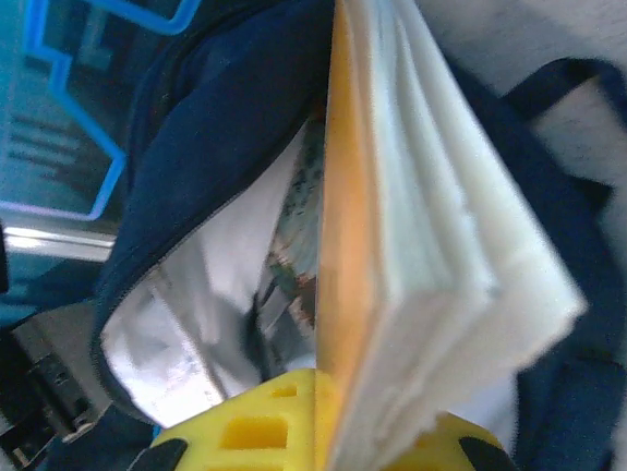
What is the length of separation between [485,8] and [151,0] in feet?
1.14

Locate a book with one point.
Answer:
[434, 218]

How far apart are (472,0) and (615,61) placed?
13.5 centimetres

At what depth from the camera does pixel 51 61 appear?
509 millimetres

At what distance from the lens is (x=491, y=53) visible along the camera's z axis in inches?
12.29

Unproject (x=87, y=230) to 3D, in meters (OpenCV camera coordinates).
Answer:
(-0.449, -0.010, 0.847)

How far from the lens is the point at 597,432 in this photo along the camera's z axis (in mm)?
186

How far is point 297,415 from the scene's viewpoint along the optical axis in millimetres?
70

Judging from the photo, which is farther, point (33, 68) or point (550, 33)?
point (33, 68)

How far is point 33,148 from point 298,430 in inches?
28.42

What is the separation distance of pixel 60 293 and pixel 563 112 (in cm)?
86.1

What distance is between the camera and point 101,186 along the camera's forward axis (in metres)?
0.74

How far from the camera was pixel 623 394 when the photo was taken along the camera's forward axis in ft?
0.63

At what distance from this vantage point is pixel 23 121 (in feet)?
1.92

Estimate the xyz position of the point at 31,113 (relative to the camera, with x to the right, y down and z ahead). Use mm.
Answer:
(-384, -165, 575)

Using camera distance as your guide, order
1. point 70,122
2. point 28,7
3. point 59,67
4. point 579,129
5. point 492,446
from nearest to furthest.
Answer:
point 492,446, point 579,129, point 28,7, point 59,67, point 70,122

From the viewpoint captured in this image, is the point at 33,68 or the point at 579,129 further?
the point at 33,68

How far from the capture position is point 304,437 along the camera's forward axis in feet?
0.21
